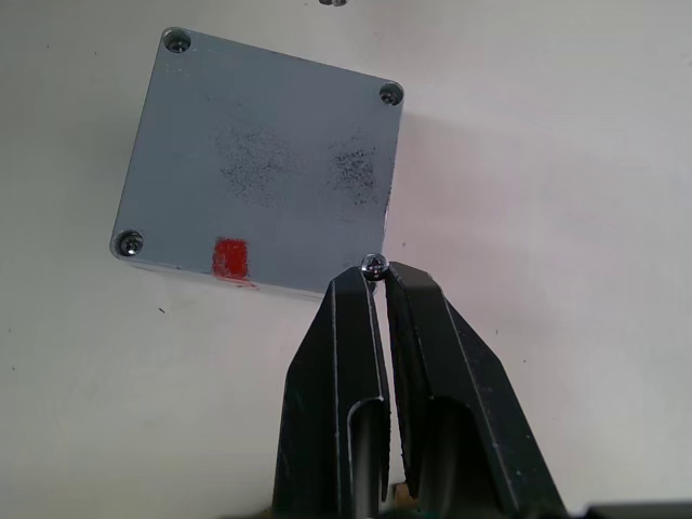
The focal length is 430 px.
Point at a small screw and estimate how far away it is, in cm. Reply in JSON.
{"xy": [373, 265], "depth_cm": 10.4}
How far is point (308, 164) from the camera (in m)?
0.130
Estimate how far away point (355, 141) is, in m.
0.134
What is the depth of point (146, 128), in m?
0.125
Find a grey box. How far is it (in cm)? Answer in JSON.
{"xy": [257, 184], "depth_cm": 12.7}
